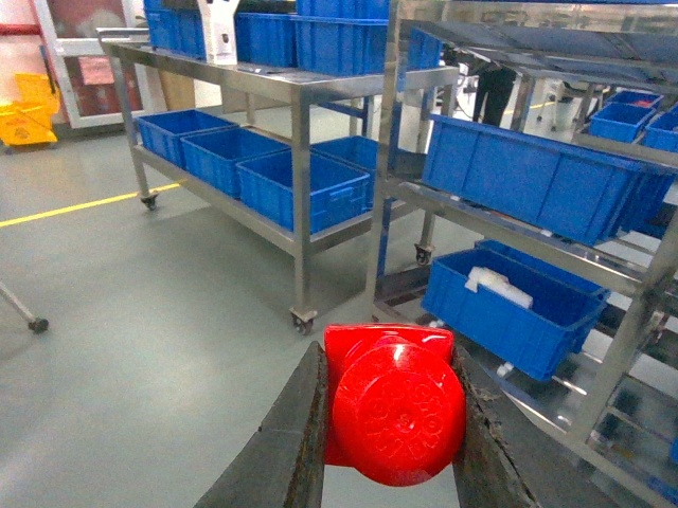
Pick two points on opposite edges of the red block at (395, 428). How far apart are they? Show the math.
Physical size: about 3.3 cm
Edges: (395, 325), (396, 485)
Apparent size = sqrt((396 - 395)^2 + (485 - 325)^2) = 160 px
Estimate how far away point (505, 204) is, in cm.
95.8
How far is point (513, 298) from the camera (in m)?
1.130
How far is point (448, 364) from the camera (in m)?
0.090
